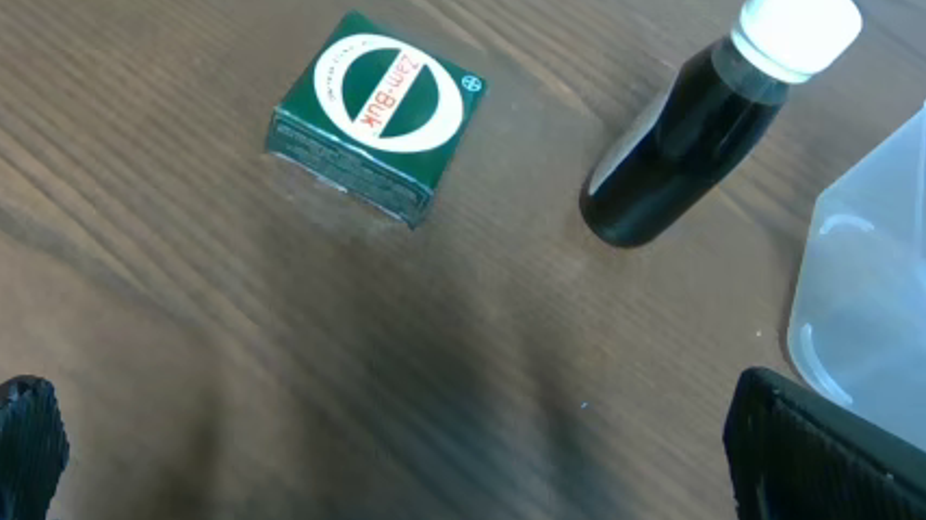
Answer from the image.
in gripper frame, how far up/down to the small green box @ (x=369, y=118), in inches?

down 0.9 inches

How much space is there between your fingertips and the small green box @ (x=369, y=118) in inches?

6.3 inches

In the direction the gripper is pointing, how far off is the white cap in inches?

5.1 inches

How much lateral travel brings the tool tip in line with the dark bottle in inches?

right 4.1 inches

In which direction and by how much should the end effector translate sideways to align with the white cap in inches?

right 4.8 inches

